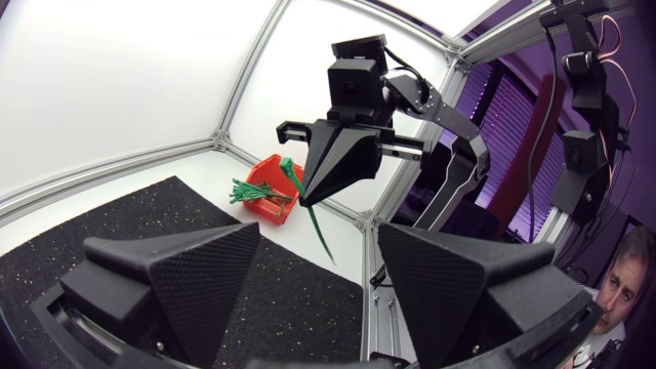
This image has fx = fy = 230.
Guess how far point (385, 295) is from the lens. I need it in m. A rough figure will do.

0.49 m

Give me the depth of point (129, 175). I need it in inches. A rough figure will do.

18 in

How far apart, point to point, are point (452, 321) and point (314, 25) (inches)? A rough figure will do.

37 in

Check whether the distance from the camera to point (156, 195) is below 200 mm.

No

